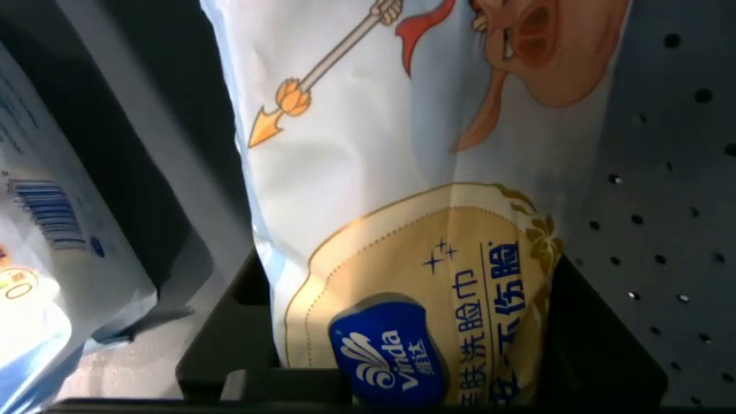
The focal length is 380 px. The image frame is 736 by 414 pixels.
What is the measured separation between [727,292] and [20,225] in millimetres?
314

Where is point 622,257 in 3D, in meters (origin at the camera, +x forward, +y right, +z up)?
(0.227, 0.157, -0.032)

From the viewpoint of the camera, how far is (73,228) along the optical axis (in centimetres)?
13.6

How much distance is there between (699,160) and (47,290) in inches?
10.79

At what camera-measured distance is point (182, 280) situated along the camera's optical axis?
22.4 centimetres

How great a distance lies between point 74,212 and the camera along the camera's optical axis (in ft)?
0.47

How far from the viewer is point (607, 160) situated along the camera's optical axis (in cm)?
21.0

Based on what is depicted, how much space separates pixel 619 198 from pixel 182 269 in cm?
26.1

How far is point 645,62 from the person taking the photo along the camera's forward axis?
178mm

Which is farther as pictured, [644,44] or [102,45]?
[102,45]

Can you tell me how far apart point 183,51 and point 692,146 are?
0.957 ft

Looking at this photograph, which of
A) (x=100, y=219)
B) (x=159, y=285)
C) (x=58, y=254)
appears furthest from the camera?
(x=159, y=285)

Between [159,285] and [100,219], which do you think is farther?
[159,285]

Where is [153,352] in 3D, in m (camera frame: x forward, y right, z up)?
(0.214, -0.122, -0.085)

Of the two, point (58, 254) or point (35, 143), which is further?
point (35, 143)

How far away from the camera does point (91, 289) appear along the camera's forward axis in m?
0.13

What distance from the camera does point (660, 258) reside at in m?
0.22

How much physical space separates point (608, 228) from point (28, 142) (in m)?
0.29

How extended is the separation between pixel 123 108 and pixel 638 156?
0.30 m

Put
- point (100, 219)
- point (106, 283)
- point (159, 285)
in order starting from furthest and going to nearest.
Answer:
point (159, 285) > point (100, 219) > point (106, 283)

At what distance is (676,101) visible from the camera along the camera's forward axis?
0.18 meters

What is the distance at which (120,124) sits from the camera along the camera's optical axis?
225 mm

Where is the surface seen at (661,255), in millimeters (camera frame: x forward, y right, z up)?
(215, 172, -30)
